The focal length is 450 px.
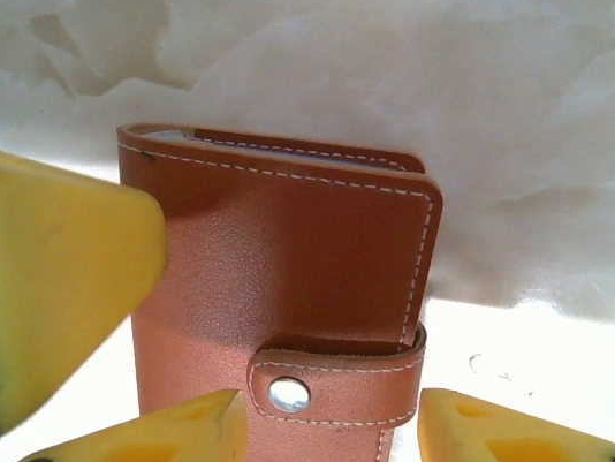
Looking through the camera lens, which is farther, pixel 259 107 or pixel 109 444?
pixel 259 107

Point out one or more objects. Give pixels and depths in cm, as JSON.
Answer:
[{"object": "pale marbled worktop", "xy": [561, 130], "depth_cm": 9.5}]

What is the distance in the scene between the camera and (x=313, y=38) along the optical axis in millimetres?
102

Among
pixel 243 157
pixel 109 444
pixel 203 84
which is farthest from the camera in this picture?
pixel 203 84

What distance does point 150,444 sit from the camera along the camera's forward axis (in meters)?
0.07

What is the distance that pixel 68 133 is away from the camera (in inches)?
5.05

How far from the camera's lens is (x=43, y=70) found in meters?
0.12

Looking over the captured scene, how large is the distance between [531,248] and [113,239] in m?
0.09

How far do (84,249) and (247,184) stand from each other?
0.115ft

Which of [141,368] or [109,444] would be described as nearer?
[109,444]

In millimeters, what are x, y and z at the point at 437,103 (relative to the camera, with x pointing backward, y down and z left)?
(-100, -28, -29)

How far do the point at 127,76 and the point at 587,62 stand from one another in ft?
0.35

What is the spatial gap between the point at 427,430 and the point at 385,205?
0.143ft

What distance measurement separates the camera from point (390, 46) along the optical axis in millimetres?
99

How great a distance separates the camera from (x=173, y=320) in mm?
106

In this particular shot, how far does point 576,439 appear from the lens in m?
0.07

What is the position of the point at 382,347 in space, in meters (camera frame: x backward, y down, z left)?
(-0.100, 0.026, -0.017)

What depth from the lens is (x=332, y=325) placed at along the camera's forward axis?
0.10 metres
